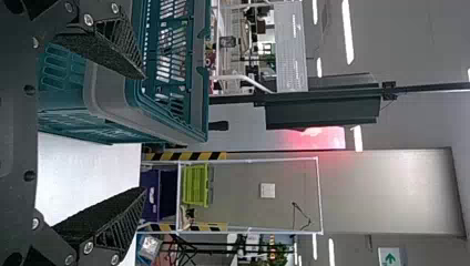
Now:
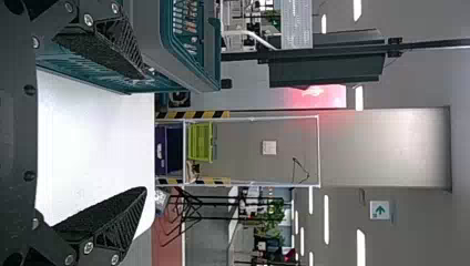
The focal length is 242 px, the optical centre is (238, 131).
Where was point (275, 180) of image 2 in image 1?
[275, 226]
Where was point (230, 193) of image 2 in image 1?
[227, 239]
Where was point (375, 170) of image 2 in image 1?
[380, 215]
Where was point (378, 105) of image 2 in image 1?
[378, 146]
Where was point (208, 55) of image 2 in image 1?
[195, 104]
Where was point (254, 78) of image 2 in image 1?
[250, 120]
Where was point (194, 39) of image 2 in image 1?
[182, 88]
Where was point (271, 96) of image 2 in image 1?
[269, 137]
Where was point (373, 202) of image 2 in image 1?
[381, 249]
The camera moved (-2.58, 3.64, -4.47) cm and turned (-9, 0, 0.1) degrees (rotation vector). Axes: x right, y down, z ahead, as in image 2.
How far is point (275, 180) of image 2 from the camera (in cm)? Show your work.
Same point in image 1: (275, 226)
Lens distortion: small
Corrected for the turn = (275, 226) rotated by (9, 0, -0.1) degrees = (273, 184)
Parallax in y = 184 − 180 = 4 px, too small to triangulate
Estimated depth ≈ 224.4 cm
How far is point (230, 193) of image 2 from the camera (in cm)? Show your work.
Same point in image 1: (227, 239)
Lens distortion: small
Corrected for the turn = (227, 239) rotated by (9, 0, -0.1) degrees = (228, 196)
Parallax in y = 196 − 193 = 3 px, too small to triangulate
Estimated depth ≈ 407.6 cm
